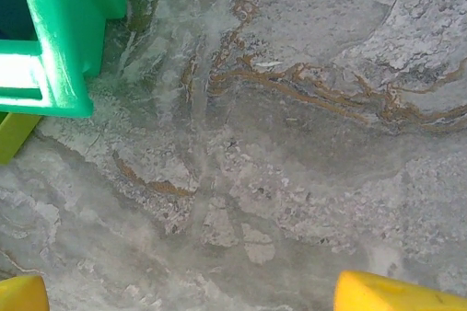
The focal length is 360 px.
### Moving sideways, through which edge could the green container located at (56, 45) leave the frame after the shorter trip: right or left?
Left

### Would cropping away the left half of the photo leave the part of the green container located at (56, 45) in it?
No

